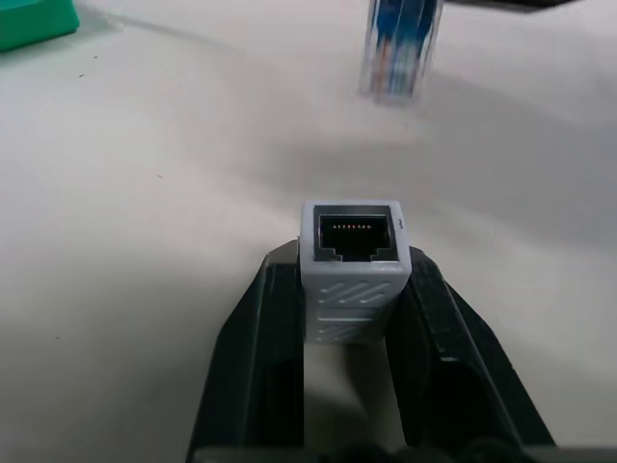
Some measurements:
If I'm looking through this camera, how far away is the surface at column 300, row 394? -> 2.4 inches.
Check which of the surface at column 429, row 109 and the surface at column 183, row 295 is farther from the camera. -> The surface at column 429, row 109.
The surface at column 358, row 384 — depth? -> 3.4 inches.
